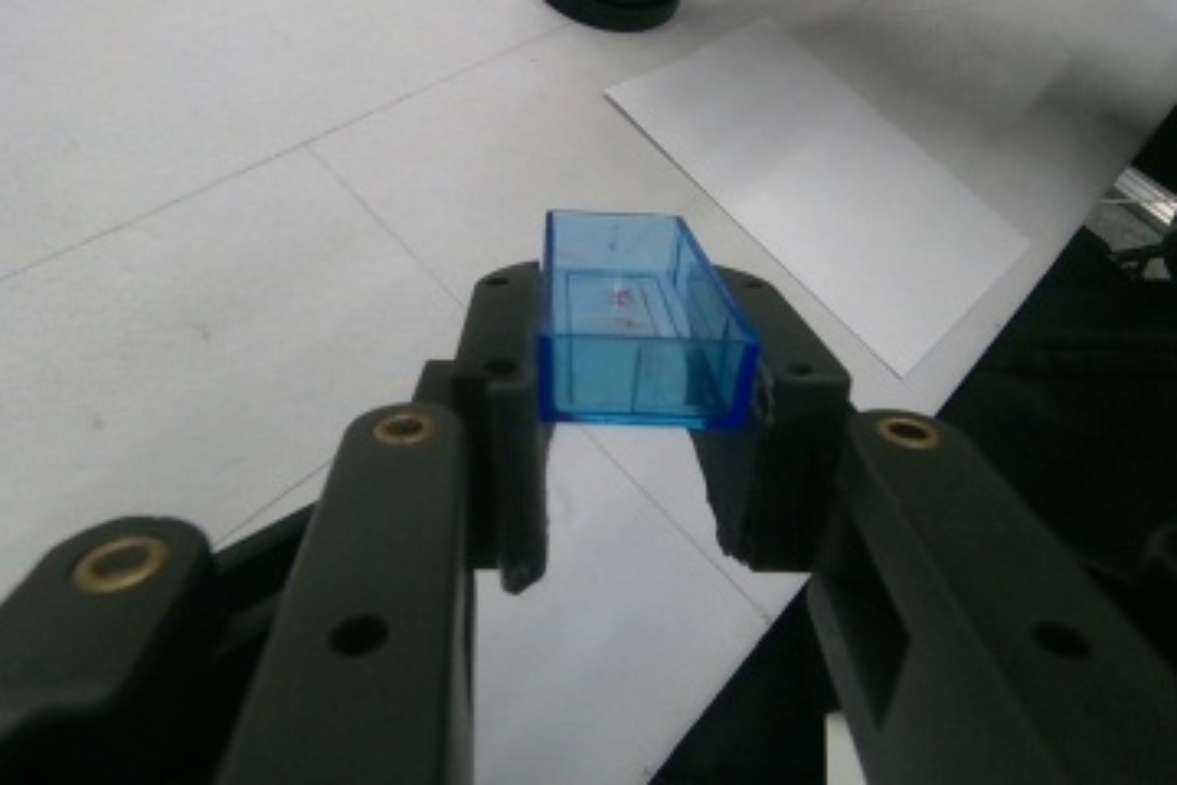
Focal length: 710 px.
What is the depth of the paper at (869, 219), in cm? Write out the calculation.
Physical size: about 14.8 cm
Endpoints: (695, 52), (966, 312)
Size in the image = sqrt((966 - 695)^2 + (312 - 52)^2) = 376 px
Depth = focal length * physical size / size in the image = 710 * 14.8 / 376 = 27.9 cm
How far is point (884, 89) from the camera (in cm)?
30.9
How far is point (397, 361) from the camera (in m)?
0.196
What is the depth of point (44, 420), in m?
0.168
